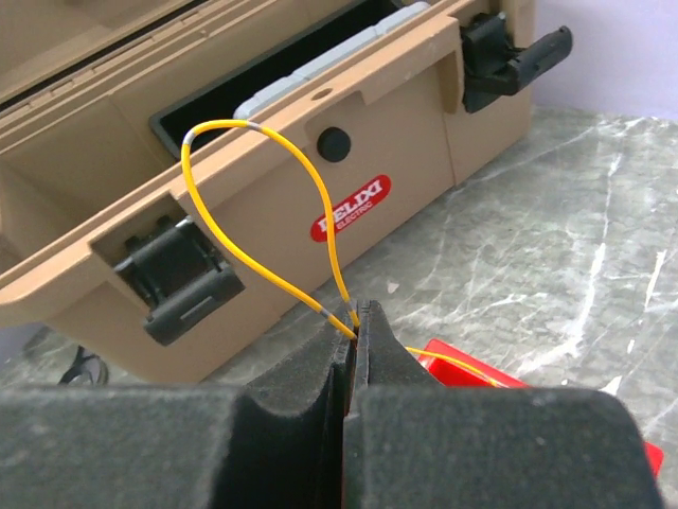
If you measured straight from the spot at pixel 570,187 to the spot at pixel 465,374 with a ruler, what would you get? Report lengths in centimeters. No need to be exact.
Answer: It comes to 24 cm.
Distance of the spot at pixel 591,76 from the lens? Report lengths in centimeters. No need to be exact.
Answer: Close to 43 cm.
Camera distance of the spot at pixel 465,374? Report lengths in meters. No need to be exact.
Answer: It's roughly 0.24 m from the lens.
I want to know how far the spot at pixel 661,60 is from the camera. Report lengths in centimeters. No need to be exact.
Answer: The spot at pixel 661,60 sits about 38 cm away.
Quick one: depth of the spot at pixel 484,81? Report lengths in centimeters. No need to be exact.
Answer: I'd estimate 31 cm.
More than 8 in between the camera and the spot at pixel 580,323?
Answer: Yes
